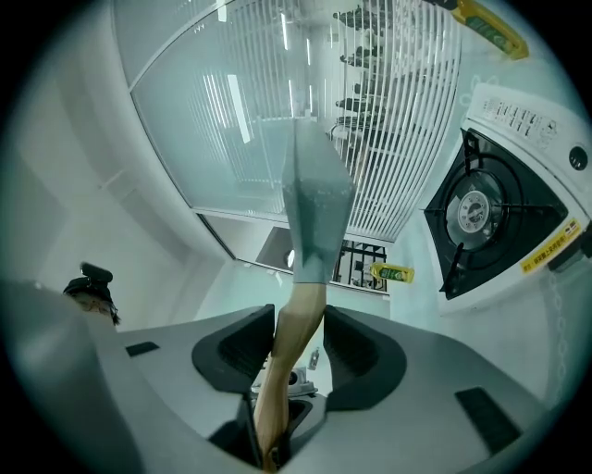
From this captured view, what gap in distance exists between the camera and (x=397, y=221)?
24.55 inches

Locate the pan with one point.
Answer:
(317, 199)

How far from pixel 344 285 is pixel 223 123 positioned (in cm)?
180.0

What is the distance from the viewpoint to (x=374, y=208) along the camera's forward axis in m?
0.620

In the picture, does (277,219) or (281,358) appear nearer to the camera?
(281,358)

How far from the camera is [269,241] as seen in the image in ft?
7.432

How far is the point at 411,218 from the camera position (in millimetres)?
503

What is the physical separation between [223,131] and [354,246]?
2304 millimetres

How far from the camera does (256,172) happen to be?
25.63 inches

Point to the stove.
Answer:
(499, 217)

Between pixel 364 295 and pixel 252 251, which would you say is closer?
pixel 364 295

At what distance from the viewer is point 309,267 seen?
3.91 inches

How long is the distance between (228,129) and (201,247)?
1669 millimetres

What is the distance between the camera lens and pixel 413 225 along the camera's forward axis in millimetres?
477

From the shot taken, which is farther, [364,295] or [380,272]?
[364,295]

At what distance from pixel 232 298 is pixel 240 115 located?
171.4 centimetres

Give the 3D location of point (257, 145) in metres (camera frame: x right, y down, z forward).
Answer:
(-0.178, -0.409, 0.537)

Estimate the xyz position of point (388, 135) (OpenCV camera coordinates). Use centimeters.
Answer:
(31.8, -35.9, 37.0)

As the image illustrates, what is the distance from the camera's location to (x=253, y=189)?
0.740m
